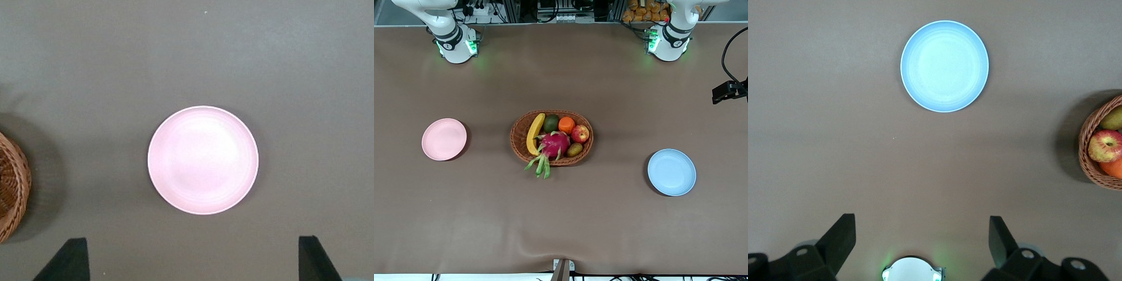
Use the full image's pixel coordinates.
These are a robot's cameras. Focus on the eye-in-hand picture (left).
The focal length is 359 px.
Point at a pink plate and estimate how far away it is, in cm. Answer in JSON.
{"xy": [202, 159], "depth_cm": 65.7}
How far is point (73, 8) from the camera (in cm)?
64.4
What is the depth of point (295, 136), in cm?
66.1
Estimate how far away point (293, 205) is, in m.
0.672
